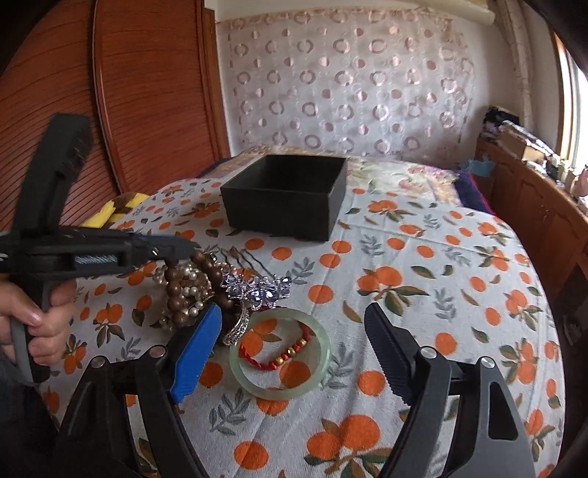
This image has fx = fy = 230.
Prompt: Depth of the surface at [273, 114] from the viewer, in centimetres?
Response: 191.0 centimetres

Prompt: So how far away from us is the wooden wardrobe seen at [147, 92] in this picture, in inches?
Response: 26.9 inches

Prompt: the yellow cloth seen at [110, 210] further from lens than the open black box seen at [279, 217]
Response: yes

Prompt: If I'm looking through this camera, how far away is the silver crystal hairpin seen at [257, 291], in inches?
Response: 6.8 inches

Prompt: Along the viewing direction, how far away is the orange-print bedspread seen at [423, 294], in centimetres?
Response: 17.6 centimetres

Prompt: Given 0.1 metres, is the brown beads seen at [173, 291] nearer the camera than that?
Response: no

